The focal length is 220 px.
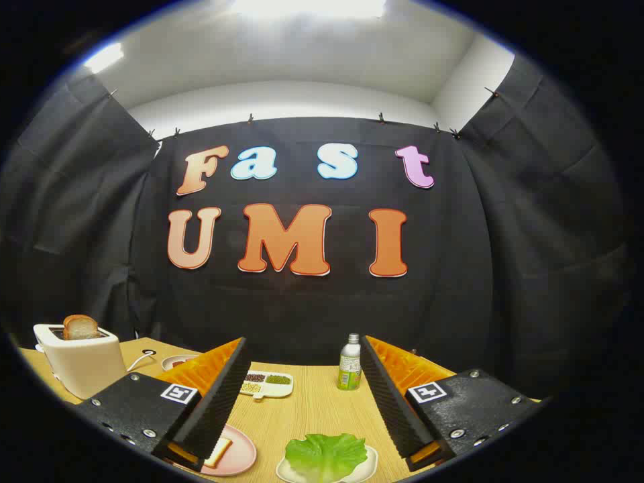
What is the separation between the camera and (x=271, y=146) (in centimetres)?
103.1

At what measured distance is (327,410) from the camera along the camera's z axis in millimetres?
343

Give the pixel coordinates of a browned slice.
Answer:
(80, 327)

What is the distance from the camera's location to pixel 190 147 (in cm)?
107.4

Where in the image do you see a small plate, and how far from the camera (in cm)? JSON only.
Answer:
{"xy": [170, 361], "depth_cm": 45.7}

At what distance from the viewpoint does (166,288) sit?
87.1cm

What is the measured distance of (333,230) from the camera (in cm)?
89.3

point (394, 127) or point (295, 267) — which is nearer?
point (295, 267)

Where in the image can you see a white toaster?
(83, 365)

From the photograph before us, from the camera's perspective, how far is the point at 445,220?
0.91 m

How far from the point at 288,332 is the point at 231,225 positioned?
57.7cm

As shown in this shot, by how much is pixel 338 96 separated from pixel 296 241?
4.391 feet

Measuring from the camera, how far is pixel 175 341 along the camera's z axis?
2.654ft

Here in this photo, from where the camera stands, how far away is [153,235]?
0.92 meters

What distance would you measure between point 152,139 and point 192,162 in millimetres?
537

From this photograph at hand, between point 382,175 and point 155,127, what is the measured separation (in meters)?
1.88

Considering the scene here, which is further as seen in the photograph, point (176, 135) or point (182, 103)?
point (182, 103)

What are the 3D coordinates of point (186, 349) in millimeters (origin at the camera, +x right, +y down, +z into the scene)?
(-513, 473, 625)

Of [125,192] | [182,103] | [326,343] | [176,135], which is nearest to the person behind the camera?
[326,343]

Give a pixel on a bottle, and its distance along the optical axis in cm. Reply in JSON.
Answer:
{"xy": [349, 363], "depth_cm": 46.3}

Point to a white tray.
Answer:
(365, 469)

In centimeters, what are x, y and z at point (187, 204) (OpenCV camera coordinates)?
(-68.5, -22.8, 96.7)

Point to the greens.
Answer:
(326, 455)
